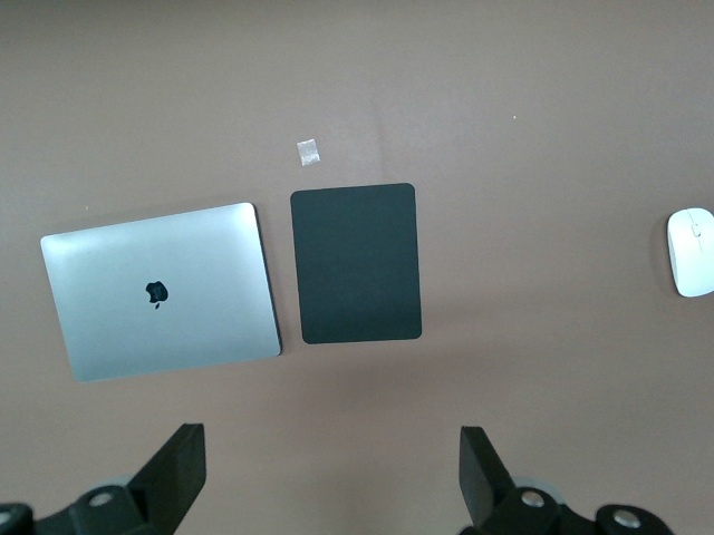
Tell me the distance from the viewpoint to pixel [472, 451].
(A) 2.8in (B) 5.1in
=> (B)
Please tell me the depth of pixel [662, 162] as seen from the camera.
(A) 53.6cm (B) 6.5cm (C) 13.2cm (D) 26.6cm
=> (A)
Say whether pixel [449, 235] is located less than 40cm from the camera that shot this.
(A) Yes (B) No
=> (B)
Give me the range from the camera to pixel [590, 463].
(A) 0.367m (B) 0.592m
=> (B)
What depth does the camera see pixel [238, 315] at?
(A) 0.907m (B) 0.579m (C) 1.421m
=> (B)
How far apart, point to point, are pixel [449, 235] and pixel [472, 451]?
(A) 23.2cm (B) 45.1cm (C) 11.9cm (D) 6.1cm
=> (B)
